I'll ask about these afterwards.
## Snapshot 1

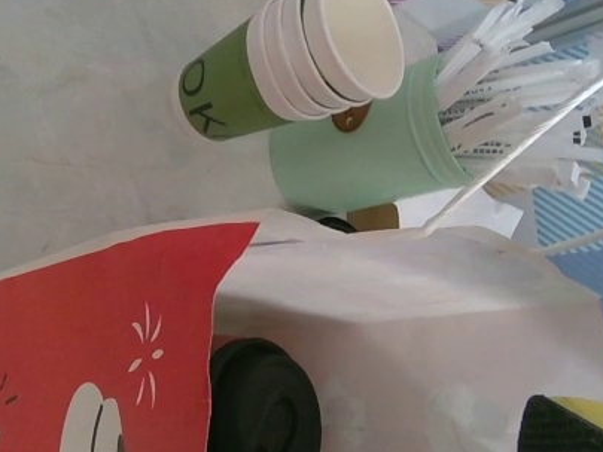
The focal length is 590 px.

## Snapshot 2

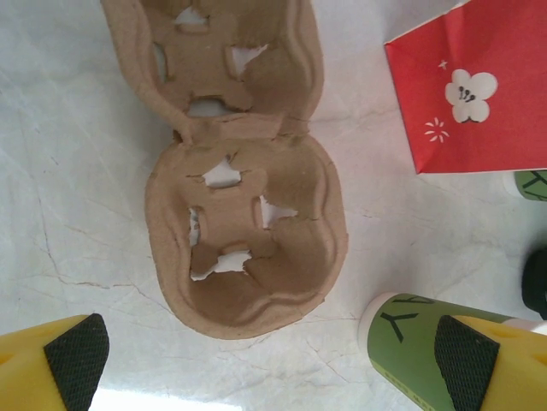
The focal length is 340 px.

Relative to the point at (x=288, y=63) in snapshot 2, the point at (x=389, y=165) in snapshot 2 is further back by 0.087 m.
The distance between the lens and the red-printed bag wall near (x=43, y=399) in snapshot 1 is 0.158 m.
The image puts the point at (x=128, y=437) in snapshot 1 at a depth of 0.126 m.
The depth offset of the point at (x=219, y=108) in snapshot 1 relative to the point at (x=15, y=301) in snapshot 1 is 0.230 m.
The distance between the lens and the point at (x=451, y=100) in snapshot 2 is 0.229 m.
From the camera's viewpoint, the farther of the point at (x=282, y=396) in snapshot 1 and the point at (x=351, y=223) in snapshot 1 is the point at (x=351, y=223) in snapshot 1.
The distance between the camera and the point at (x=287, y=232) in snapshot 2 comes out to 0.212 m.
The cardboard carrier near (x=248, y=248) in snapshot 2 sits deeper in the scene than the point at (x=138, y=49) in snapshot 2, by 0.084 m.
